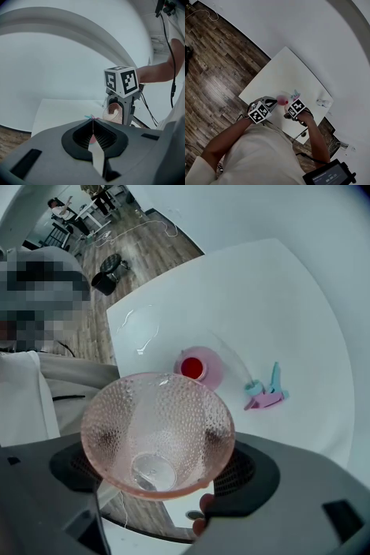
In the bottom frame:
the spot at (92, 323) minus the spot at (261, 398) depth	1.117 m
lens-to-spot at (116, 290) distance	1.273 m
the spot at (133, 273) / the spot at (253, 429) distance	1.890 m
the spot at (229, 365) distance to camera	0.252 m
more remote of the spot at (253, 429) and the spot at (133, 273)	The spot at (133, 273)
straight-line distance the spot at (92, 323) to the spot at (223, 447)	1.983 m
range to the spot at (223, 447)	0.071 m
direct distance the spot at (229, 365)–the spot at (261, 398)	0.092 m
